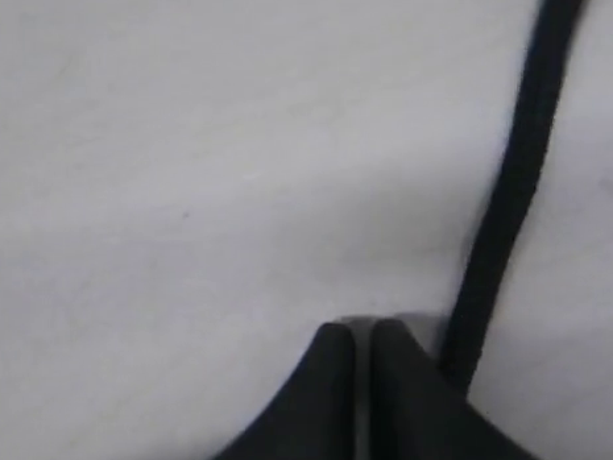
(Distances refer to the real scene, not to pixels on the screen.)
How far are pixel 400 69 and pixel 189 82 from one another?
0.044 m

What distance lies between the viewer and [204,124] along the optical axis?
0.443 ft

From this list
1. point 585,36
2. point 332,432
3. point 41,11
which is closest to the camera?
point 332,432

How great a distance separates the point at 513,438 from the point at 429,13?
0.082 metres

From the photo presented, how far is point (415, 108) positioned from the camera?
0.126 meters

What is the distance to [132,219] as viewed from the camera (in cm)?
13.7

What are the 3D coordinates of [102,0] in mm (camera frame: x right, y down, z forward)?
(-44, -49, 141)

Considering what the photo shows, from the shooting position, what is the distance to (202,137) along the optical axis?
13.5cm

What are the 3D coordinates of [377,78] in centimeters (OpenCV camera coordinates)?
(1.4, -3.0, 12.8)

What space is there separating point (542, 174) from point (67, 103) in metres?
0.099

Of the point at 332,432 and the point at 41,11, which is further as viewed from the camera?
the point at 41,11

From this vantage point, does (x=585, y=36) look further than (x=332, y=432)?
Yes

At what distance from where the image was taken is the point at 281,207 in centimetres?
13.1

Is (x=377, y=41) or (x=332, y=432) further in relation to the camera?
(x=377, y=41)

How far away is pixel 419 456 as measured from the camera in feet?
0.235

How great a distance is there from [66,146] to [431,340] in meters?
0.086

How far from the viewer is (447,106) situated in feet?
0.410

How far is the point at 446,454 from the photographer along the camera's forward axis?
72mm

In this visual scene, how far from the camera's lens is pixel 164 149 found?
0.137m

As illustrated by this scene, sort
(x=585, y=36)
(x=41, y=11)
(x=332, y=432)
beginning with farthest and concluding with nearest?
1. (x=41, y=11)
2. (x=585, y=36)
3. (x=332, y=432)

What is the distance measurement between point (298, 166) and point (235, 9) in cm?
3.6

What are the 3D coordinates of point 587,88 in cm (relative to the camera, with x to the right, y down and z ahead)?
(5.3, -2.6, 12.0)

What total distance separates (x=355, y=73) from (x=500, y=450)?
0.080 metres
